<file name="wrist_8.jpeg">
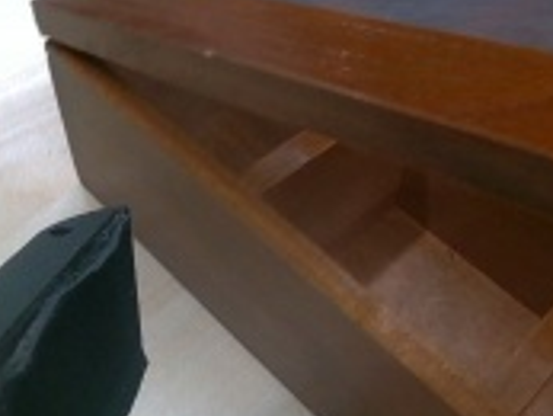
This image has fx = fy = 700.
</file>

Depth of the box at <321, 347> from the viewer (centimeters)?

14.2 centimeters

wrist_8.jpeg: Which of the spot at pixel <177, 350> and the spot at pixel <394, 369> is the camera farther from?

the spot at pixel <177, 350>

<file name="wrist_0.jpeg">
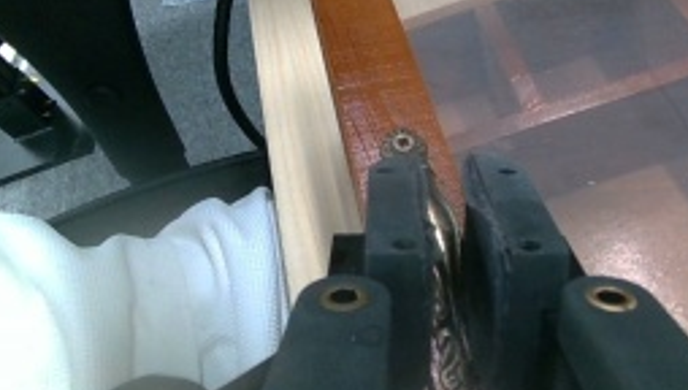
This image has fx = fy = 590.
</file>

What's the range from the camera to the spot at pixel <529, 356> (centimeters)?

8.3 centimeters

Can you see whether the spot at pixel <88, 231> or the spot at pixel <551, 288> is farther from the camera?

the spot at pixel <88, 231>

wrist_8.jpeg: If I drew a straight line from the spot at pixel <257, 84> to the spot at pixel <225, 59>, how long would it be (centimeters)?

0.8 centimeters

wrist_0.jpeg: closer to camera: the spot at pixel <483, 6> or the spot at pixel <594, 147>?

the spot at pixel <594, 147>

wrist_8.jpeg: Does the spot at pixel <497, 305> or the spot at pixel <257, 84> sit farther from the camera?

the spot at pixel <497, 305>

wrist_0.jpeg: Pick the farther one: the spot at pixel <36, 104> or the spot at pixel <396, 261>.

the spot at pixel <36, 104>

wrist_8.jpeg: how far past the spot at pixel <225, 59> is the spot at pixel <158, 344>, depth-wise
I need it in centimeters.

6.6 centimeters

